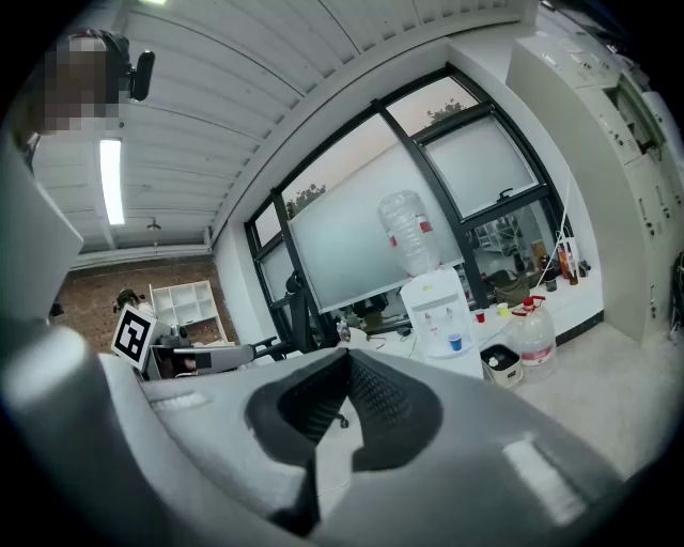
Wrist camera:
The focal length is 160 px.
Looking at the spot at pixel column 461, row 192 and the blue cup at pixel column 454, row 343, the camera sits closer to the blue cup at pixel column 454, row 343.
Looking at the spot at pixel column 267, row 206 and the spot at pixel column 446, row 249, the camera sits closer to the spot at pixel column 446, row 249.
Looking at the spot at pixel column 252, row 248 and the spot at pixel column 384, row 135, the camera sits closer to the spot at pixel column 384, row 135.
